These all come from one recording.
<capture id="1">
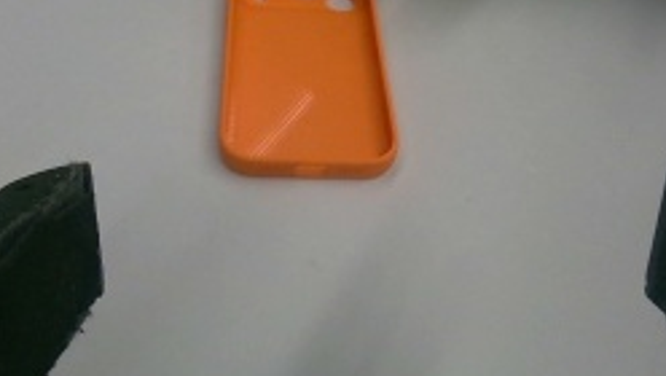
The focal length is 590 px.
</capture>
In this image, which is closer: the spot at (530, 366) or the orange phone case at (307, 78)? The nearer one is the spot at (530, 366).
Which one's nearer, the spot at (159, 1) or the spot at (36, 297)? The spot at (36, 297).
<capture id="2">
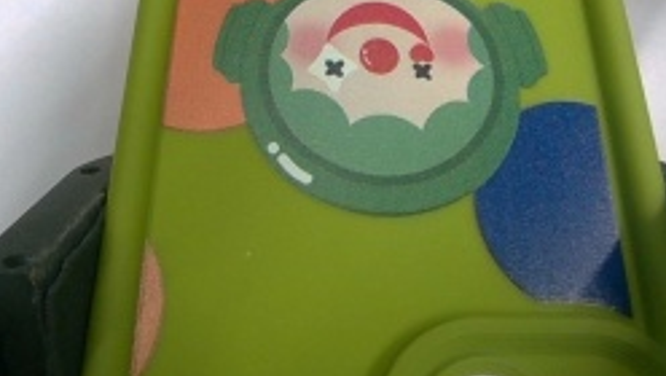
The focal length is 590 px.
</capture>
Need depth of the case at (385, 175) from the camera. It's about 72 millimetres away.
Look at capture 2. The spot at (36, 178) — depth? Estimated at 162 millimetres.
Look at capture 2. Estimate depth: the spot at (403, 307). 68 millimetres from the camera.
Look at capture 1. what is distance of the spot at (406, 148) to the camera Roughly 258 millimetres.
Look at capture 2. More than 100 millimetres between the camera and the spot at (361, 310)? No
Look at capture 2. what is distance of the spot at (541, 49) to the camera Approximately 78 millimetres.
